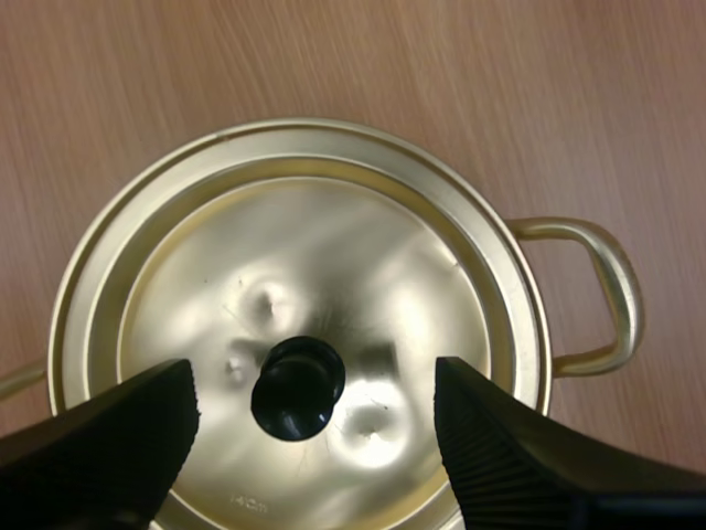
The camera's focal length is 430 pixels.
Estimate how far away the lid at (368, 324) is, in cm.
14.9
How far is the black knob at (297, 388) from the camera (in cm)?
12.9
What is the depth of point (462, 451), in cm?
9.5
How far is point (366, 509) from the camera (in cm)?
15.8
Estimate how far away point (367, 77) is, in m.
0.216
